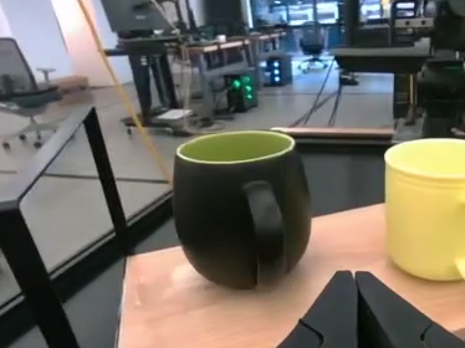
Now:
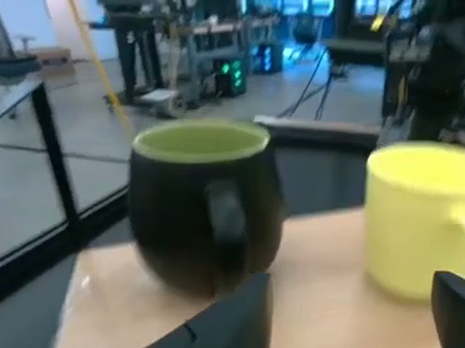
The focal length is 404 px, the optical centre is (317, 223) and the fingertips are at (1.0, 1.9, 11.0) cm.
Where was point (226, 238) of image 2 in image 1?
[267, 231]
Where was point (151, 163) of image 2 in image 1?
[195, 170]
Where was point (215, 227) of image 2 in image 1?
[256, 222]
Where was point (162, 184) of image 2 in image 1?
[204, 187]
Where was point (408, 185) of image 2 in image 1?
[423, 174]
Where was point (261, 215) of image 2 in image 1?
[294, 211]
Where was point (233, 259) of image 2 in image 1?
[276, 249]
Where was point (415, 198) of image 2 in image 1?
[430, 186]
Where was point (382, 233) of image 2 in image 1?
[402, 220]
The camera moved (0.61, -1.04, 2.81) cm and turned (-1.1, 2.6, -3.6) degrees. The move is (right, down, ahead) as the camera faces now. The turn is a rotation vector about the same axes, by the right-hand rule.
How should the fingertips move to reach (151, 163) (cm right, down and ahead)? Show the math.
Same point in image 1: (195, 170)
Lens distortion: small
With the camera's turn undone = (195, 170) rotated by (1.1, -2.6, 3.6) degrees = (178, 153)
Parallax in x = 178 - 151 = 27 px
Pixels from centre = 178 - 317 = -139 px
Depth = (focal length * move right - pixels from centre * move ahead) / parallax = (404 * 0.61 - (-139) * 2.81) / 27 = (246.44 - (-390.59)) / 27 = 637.03 / 27 = 23.6 cm
Right of the camera = (x - centre x) * depth / focal length = (151 - 317) * 23.6 / 404 = -9.7 cm
Down from the camera = (y - centre y) * depth / focal length = (163 - 223) * 23.6 / 404 = -3.5 cm
Offset = (right, down, depth) - fingertips = (-9.7, -3.5, 23.6) - (1.0, 1.9, 11.0) = (-10.7, -5.4, 12.6) cm
Between the fingers? no
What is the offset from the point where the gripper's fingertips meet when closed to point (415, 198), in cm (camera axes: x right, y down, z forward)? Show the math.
Same point in image 1: (430, 186)
Lens distortion: small, but there's too little parallax to triangulate reliably
Depth by eye: about 24.3 cm
Right of the camera = (x - centre x) * depth / focal length = (415 - 317) * 24.3 / 404 = 5.9 cm
Down from the camera = (y - centre y) * depth / focal length = (198 - 223) * 24.3 / 404 = -1.5 cm
Offset = (right, down, depth) - fingertips = (5.9, -1.5, 24.3) - (1.0, 1.9, 11.0) = (4.9, -3.4, 13.3) cm
Between the fingers? no
